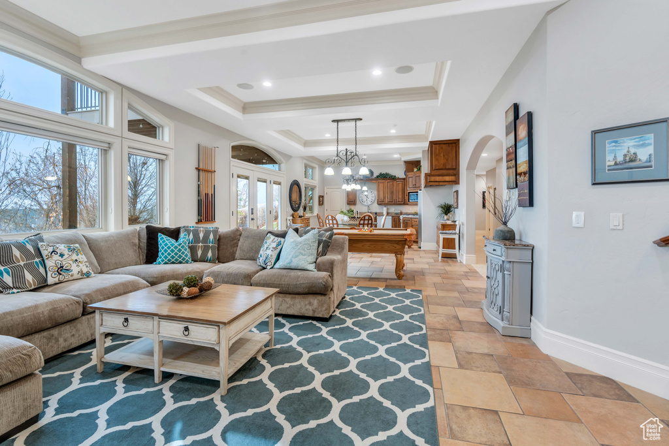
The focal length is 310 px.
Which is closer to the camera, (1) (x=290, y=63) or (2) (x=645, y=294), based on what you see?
(2) (x=645, y=294)

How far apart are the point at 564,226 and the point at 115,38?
466 centimetres

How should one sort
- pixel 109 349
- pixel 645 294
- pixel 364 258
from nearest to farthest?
pixel 645 294, pixel 109 349, pixel 364 258

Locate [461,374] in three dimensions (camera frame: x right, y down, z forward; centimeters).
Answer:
(89, 107, 215)

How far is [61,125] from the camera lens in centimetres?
328

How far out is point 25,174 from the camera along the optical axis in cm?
313

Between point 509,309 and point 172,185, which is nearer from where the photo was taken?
point 509,309

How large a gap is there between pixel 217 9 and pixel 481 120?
380 centimetres

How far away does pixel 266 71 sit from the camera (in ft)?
11.4

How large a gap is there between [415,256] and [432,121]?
3116mm

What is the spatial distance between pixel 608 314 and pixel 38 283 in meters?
4.46

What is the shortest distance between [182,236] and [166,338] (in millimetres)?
2261

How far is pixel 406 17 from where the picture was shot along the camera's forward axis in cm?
250

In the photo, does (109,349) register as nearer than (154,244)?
Yes

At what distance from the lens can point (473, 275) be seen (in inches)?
205

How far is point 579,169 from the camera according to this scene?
228 centimetres

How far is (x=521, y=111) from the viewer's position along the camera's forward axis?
2990mm

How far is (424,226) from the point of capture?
26.9ft

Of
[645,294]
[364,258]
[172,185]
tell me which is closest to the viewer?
[645,294]

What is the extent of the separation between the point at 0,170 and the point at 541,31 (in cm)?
506

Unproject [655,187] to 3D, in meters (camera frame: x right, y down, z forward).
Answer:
(2.06, -0.23, 1.96)

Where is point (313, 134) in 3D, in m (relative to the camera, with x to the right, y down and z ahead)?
(-0.50, -2.14, 7.44)

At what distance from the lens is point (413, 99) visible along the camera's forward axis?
4.59 meters
